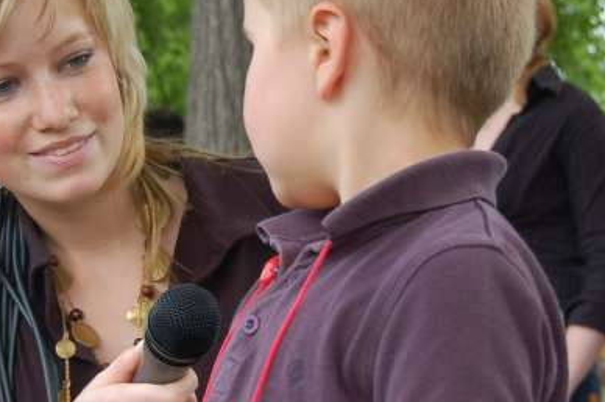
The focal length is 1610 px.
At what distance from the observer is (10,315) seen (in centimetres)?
228

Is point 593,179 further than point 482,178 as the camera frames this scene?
Yes

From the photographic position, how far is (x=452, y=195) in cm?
153

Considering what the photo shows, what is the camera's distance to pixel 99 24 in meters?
2.46

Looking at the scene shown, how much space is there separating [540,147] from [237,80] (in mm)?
2115

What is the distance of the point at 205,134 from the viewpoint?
20.2ft

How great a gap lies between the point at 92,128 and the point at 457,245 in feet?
3.50

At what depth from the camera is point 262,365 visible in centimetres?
155

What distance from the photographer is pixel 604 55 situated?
13785 mm

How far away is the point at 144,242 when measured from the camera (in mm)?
2516

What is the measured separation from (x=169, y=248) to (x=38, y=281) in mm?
235

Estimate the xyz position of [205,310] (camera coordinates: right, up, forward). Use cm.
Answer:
(-11, -12, 175)

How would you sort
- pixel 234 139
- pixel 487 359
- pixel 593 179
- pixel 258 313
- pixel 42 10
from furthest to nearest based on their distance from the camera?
pixel 234 139, pixel 593 179, pixel 42 10, pixel 258 313, pixel 487 359

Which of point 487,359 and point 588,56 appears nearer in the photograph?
point 487,359

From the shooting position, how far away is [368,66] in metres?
1.56

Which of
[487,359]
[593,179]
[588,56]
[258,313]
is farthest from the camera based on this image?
[588,56]

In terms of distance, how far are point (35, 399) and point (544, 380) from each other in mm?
986

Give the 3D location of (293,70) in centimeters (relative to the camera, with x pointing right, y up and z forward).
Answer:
(-1, 13, 159)

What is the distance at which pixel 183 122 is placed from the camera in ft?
24.9

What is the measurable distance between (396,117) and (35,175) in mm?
943

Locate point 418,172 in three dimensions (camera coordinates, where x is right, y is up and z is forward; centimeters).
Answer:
(11, 3, 153)

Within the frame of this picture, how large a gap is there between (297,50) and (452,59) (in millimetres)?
154

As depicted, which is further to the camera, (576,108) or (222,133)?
(222,133)
